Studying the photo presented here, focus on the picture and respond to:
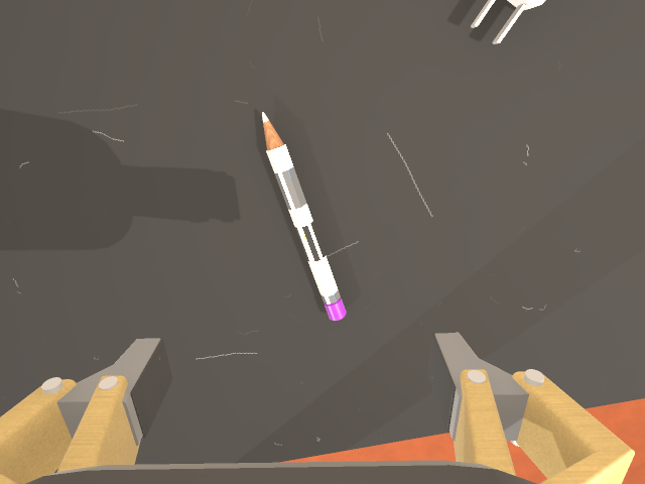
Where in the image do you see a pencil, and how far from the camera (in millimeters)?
(302, 221), 217 millimeters

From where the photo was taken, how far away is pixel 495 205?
22.0 centimetres

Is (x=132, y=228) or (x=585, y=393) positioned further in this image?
(x=585, y=393)

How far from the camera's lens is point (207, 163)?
8.54 inches

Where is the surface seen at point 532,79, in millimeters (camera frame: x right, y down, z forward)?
(103, -80, 196)

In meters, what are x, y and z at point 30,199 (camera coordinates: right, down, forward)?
(-0.166, -0.024, 0.228)

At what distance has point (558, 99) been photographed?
0.654 feet

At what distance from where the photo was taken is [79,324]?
0.26 metres

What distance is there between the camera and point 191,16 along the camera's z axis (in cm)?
19.1

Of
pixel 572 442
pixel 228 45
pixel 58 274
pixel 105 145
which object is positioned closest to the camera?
pixel 572 442

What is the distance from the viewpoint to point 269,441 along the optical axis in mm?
292

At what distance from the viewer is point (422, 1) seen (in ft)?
0.61

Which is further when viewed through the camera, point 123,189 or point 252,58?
point 123,189

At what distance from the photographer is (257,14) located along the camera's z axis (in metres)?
0.19

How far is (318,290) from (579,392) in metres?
0.19

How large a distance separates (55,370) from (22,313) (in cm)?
4.7

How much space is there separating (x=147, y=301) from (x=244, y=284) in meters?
0.06

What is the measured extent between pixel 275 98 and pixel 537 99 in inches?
5.16
